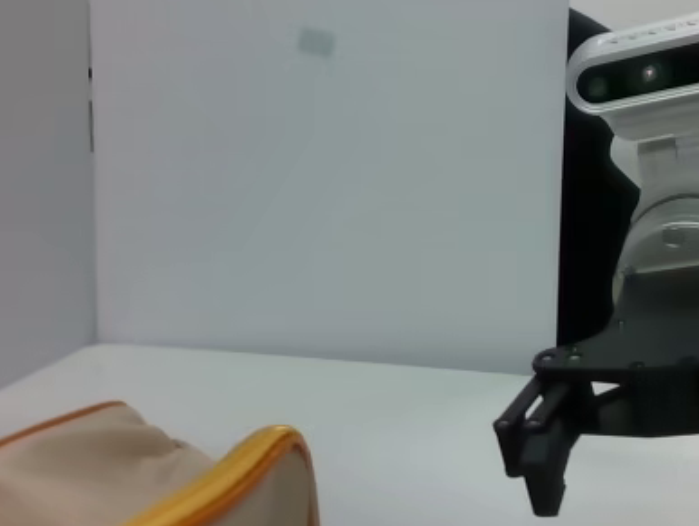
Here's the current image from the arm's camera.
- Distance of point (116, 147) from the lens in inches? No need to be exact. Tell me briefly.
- Approximately 39 inches.
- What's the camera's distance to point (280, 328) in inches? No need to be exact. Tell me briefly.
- About 38 inches from the camera.
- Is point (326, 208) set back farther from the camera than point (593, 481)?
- yes
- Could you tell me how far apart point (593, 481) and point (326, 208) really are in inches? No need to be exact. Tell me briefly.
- Approximately 14 inches.
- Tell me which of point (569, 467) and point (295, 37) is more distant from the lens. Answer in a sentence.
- Point (295, 37) is more distant.
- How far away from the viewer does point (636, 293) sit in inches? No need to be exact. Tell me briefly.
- 19 inches from the camera.
